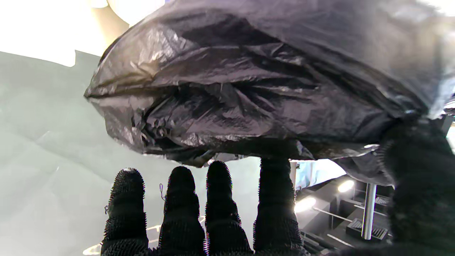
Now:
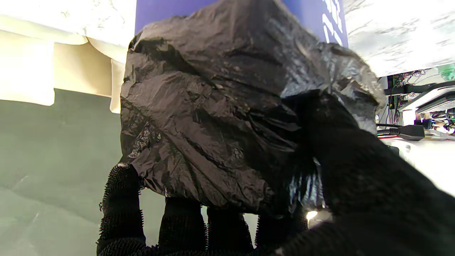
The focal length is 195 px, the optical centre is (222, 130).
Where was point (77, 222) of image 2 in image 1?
[93, 178]
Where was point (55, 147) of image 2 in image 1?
[75, 106]
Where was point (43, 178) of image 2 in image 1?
[64, 135]
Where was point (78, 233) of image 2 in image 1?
[94, 189]
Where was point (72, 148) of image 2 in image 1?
[90, 109]
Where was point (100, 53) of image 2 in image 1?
[118, 17]
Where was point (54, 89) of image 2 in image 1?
[76, 50]
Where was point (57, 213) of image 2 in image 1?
[76, 168]
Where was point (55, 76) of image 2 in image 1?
[76, 37]
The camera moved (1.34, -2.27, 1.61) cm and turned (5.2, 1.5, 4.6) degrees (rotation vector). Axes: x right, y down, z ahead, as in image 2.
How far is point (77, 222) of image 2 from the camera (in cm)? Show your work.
Same point in image 1: (93, 178)
Lens distortion: small
Corrected for the turn = (93, 178) rotated by (-5.2, -1.5, -4.6) degrees = (87, 209)
Shift in y = 209 − 222 = -13 px
Pixels from centre = 209 − 130 = 79 px
Depth = (focal length × move down − pixels from centre × move ahead) / shift = (195 × (-2.27) − 79 × 1.61) / (-13) = (-442.65 − 127.19) / (-13) = -569.84 / (-13) = 43.8 cm
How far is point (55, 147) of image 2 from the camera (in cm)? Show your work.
Same point in image 1: (75, 106)
Lens distortion: small
Corrected for the turn = (75, 106) rotated by (-5.2, -1.5, -4.6) degrees = (67, 136)
Shift in x = 67 − 55 = 12 px
Pixels from centre = 67 − 222 = -155 px
Depth = (focal length × move right − pixels from centre × move ahead) / shift = (195 × 1.34 − (-155) × 1.61) / 12 = (261.3 − (-249.55)) / 12 = 510.85 / 12 = 42.6 cm
